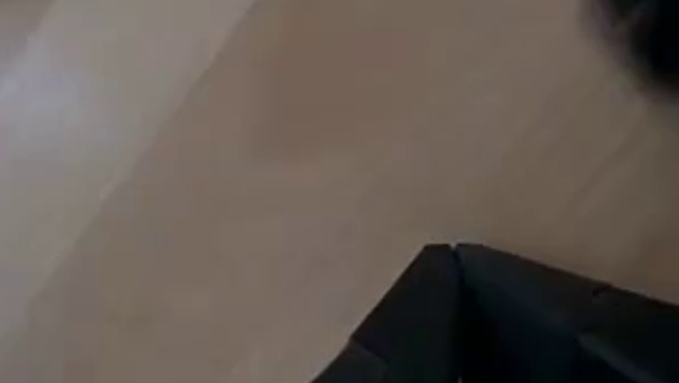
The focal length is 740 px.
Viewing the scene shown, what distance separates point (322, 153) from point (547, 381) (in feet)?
0.230

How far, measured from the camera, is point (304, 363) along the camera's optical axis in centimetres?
12.8

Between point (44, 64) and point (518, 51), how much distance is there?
10.9cm

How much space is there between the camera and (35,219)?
167 millimetres

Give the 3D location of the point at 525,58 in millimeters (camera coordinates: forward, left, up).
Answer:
(111, -29, 21)

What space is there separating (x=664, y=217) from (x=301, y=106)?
6.4cm

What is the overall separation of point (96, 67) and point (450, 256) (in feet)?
0.313

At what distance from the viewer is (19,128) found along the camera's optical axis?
6.73 inches

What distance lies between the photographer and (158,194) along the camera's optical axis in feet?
0.487

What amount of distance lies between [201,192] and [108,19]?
0.151 ft

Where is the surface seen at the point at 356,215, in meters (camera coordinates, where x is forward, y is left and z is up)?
(0.125, -0.003, -0.004)

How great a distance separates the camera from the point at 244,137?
0.455 ft

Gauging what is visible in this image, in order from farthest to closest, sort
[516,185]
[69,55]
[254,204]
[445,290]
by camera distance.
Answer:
[69,55], [254,204], [516,185], [445,290]

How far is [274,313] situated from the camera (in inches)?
5.20

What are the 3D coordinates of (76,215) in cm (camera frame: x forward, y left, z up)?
(16.0, 5.5, -0.5)

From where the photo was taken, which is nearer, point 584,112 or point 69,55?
point 584,112

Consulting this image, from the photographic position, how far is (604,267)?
104mm

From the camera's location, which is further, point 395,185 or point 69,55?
point 69,55

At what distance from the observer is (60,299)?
16.1cm

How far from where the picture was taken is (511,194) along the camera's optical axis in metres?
0.111

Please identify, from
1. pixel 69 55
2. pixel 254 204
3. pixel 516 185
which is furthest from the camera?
pixel 69 55

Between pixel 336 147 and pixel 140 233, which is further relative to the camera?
pixel 140 233
